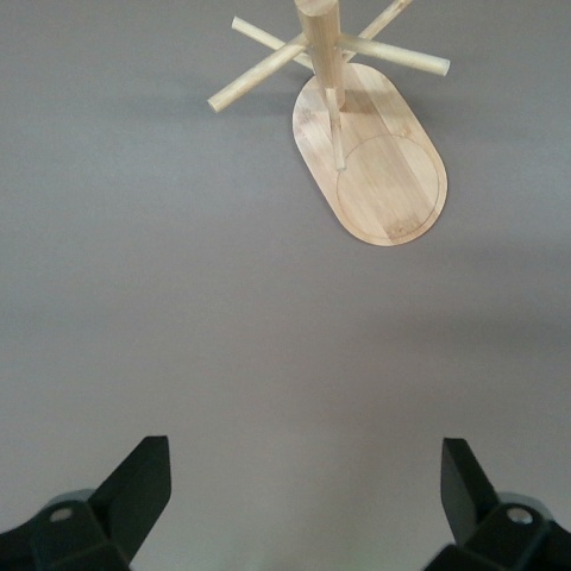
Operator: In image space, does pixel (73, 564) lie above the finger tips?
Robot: no
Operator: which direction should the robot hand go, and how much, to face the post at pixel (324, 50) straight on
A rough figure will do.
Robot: right 0 in; up 8 in
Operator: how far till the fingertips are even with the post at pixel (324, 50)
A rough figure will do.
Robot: roughly 7 in
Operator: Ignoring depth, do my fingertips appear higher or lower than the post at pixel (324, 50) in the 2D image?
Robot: lower
